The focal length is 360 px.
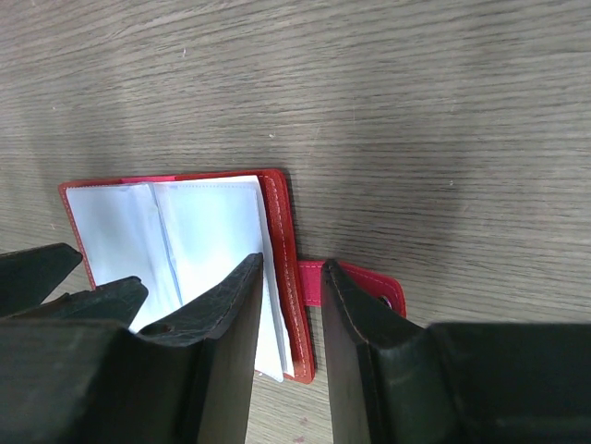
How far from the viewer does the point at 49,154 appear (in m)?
0.221

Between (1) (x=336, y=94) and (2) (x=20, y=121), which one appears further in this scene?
(2) (x=20, y=121)

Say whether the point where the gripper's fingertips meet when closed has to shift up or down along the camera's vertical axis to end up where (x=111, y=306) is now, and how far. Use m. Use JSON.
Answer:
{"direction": "down", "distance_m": 0.021}

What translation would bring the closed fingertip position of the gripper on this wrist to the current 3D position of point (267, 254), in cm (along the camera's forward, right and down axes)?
(0.4, -1.0, -0.4)

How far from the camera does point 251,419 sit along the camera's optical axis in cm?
21.0

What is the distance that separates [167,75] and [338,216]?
98 millimetres

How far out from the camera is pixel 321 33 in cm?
12.3

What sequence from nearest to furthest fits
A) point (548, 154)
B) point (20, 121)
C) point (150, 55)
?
point (548, 154), point (150, 55), point (20, 121)

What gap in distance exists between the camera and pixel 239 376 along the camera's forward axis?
92 millimetres

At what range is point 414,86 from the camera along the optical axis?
11.4 centimetres

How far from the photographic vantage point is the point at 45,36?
19.0cm

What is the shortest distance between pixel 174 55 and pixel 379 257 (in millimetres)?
121

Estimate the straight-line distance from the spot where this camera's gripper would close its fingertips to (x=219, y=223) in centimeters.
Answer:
3.8

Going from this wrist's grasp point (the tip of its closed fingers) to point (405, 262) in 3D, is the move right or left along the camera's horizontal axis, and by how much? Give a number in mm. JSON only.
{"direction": "right", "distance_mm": 43}

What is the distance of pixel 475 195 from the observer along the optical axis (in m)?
0.116

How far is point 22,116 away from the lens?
0.222 metres

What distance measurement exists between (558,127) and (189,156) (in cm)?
14.1

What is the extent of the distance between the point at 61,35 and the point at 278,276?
16.6cm

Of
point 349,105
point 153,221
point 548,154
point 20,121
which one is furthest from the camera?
point 20,121

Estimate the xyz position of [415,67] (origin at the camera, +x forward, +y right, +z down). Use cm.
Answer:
(11.3, 3.7, -4.8)

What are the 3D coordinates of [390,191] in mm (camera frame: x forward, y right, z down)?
(129, 33, -11)

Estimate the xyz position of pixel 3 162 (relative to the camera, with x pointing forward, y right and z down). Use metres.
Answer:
(0.251, -0.206, -0.042)

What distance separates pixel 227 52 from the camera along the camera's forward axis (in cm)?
14.2

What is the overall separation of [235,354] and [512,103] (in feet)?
0.337

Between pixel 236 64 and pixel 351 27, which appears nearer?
pixel 351 27

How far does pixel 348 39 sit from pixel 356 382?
0.106m

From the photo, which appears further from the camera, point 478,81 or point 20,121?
point 20,121
